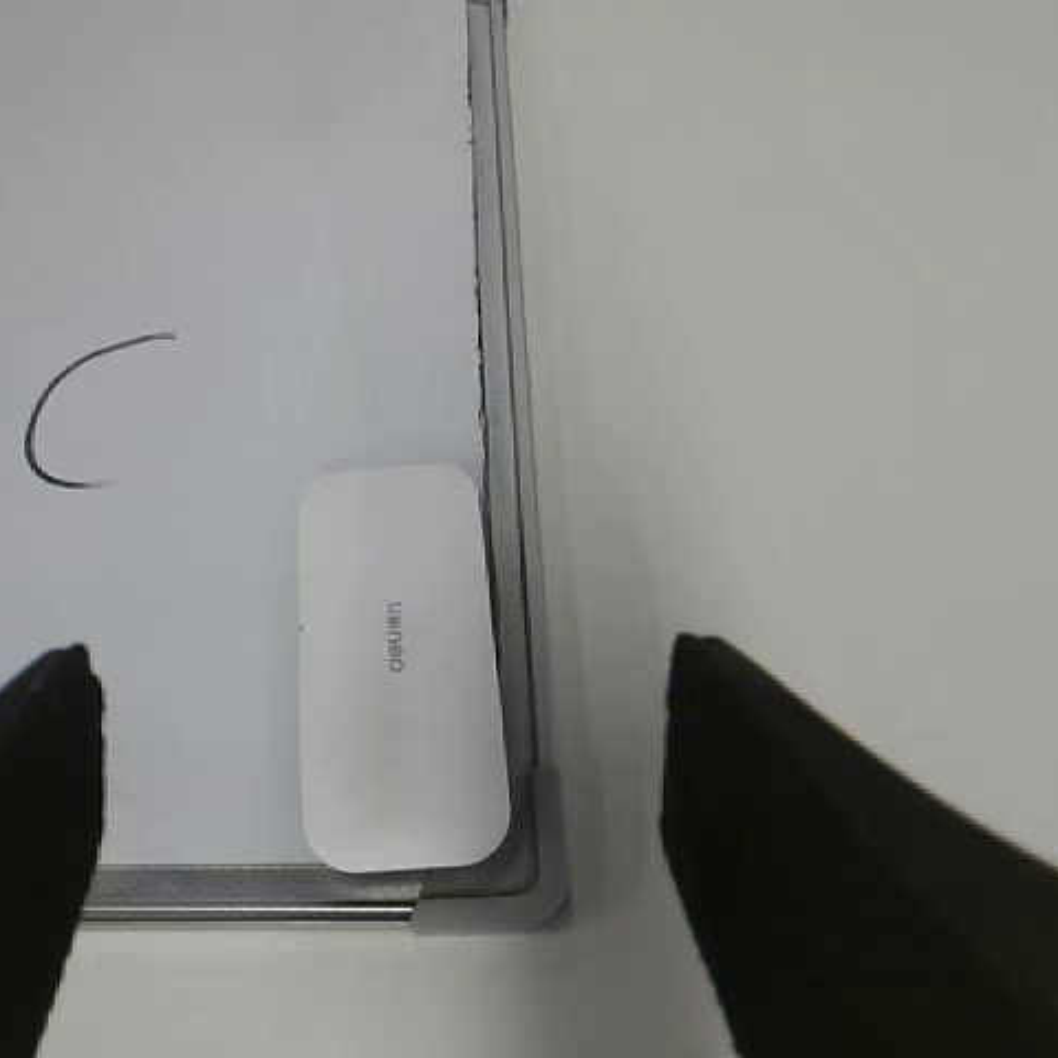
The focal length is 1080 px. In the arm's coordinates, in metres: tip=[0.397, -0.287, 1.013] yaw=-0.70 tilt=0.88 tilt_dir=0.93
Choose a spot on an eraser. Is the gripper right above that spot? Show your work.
Eraser: at (402, 666)
Spot straight below the gripper: (414, 898)
Gap right in the image ≈ -0.003 m
Gap up in the image ≈ 0.068 m
Image right, in the arm's axes = (cos(yaw), sin(yaw)) = (cos(-0.70), sin(-0.70)) = (0.765, -0.644)
Image up, in the arm's axes = (-sin(yaw), cos(yaw)) = (0.644, 0.765)
Move = gap right · image right + gap up · image up = -0.003 · (0.765, -0.644) + 0.068 · (0.644, 0.765) = (0.041, 0.054) m
Target = tip + move = (0.397, -0.287) + (0.041, 0.054) = (0.438, -0.233) m
Length of the move = √(0.041² + 0.054²) = 0.068 m
Lined up (within 0.02 m)? 0.068 ≥ 0.02, so no
